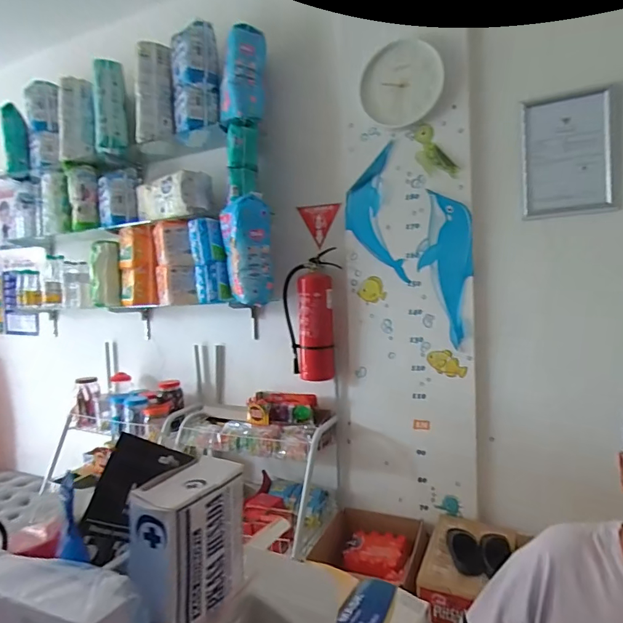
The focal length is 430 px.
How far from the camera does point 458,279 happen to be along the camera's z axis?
1440 millimetres

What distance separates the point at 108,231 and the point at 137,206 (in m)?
0.196

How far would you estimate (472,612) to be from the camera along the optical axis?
2.687ft

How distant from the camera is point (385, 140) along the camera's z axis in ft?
5.145

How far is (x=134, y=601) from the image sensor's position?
19.5 cm

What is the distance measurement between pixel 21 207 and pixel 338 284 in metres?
1.846

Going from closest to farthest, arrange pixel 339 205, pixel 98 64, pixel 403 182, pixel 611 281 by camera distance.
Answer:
pixel 611 281 < pixel 403 182 < pixel 339 205 < pixel 98 64

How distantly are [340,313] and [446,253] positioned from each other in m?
0.433

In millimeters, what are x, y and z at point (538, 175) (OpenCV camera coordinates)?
(729, -436, 1389)

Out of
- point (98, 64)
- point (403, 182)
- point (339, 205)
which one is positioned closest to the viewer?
point (403, 182)

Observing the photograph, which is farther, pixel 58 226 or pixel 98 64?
pixel 58 226

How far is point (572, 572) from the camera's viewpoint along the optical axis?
2.210ft

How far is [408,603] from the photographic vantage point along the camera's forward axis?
0.387 metres

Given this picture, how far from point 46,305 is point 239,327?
1135 mm

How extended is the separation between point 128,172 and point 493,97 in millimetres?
1584

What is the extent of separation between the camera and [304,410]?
157.7 centimetres

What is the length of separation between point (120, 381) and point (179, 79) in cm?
138.5

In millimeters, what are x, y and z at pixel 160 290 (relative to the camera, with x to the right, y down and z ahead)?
(-642, -88, 1837)

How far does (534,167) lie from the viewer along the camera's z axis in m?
1.396

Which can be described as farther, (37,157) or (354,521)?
(37,157)

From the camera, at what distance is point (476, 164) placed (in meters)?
1.452

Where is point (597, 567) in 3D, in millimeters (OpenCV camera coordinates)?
(439, 394, 664)

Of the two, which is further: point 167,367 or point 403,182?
point 167,367
